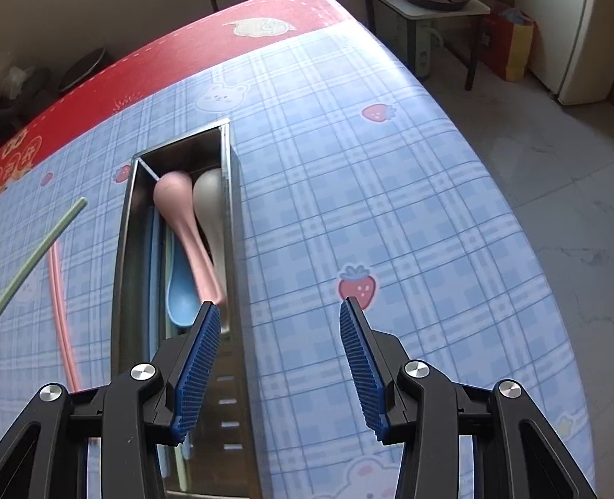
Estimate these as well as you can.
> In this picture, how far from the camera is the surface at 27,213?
32.8 cm
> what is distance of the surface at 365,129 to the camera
26.0 cm
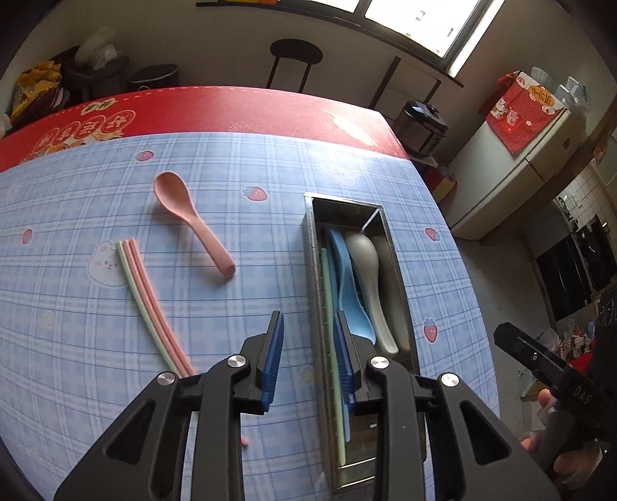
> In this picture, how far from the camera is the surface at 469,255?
155.4 cm
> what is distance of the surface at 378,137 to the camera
44.8 cm
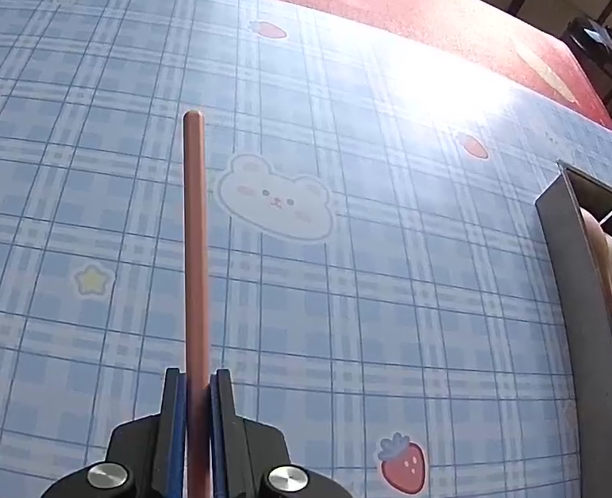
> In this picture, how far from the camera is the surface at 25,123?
23.2 cm
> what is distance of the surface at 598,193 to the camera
34.9 cm
